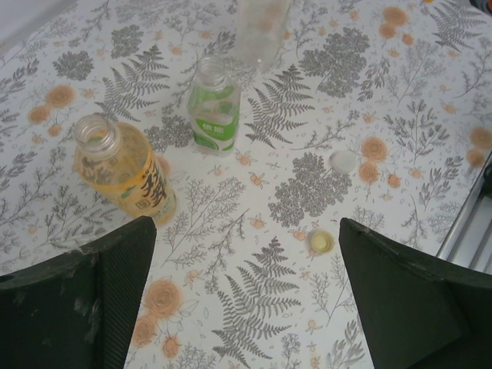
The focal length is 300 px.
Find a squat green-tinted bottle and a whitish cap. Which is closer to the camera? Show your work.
Squat green-tinted bottle: pixel (214, 107), depth ≈ 32.4 cm
Whitish cap: pixel (343, 161), depth ≈ 44.5 cm
Comparison: 32.4 < 44.5
Closer: squat green-tinted bottle
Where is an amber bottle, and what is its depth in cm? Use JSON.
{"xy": [123, 165], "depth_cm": 23.5}
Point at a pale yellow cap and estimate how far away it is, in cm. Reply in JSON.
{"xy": [319, 241], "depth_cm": 40.5}
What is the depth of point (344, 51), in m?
0.513
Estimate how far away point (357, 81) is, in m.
0.494
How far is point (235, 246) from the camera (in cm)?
39.8
